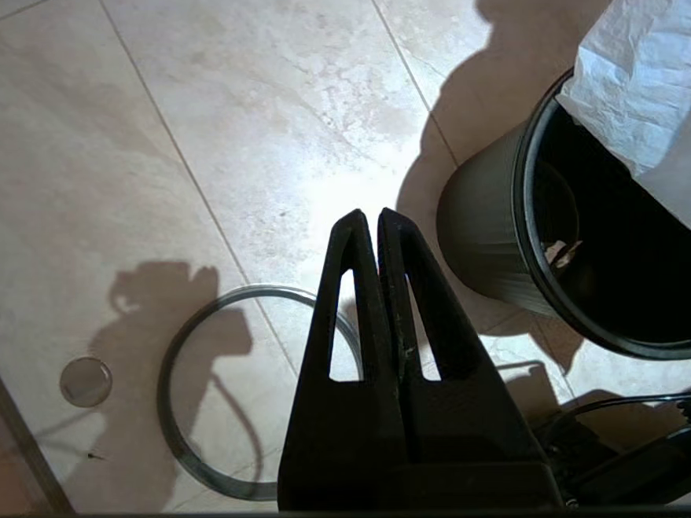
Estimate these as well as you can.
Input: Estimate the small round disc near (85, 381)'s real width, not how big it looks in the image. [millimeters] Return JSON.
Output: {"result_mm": 61}
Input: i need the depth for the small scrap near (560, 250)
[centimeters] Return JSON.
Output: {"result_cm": 64.8}
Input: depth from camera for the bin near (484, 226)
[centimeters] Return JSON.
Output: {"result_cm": 49.0}
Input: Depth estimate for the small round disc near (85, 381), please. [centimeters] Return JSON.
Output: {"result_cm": 61.1}
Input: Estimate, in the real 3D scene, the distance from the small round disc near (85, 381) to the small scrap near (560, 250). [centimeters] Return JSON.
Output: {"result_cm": 60.1}
